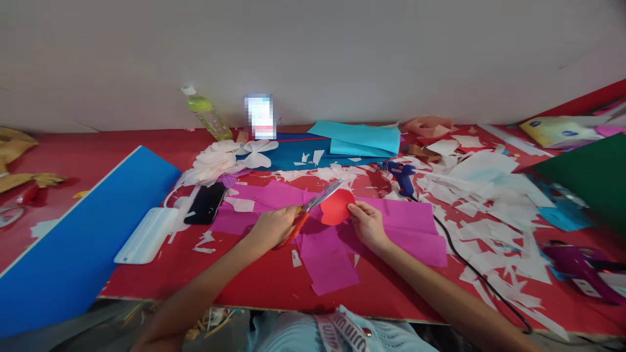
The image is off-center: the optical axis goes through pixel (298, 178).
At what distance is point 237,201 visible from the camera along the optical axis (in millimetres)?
398

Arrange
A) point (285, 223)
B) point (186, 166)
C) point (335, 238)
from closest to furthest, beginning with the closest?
point (285, 223)
point (335, 238)
point (186, 166)

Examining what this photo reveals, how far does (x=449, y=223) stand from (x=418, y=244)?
0.116 meters

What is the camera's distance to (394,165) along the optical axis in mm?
366

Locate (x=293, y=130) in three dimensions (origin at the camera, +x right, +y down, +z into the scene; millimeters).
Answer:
(-16, -220, 532)

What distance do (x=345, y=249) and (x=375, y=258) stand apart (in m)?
0.060

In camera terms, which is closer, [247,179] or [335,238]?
[335,238]

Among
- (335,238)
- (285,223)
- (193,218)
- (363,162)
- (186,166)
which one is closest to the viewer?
(285,223)

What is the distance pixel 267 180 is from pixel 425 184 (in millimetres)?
429

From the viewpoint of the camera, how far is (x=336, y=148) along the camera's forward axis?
0.474 meters

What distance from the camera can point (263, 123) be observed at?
1.653 ft

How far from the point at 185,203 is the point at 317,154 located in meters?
0.410

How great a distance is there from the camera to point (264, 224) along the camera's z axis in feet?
0.870

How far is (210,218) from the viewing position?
0.381 metres

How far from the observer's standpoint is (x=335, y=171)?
1.423 ft

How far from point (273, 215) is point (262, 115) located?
0.427 metres

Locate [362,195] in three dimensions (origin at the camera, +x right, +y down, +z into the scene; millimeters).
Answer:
(164, 60, 393)

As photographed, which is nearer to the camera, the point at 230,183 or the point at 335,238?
the point at 335,238

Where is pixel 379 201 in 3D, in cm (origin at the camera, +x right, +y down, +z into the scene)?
(20.0, 7.7, 37.9)

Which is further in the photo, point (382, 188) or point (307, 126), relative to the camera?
point (307, 126)

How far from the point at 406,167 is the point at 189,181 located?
53.4 centimetres

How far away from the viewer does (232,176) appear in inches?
17.79

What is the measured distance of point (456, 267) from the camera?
0.295m
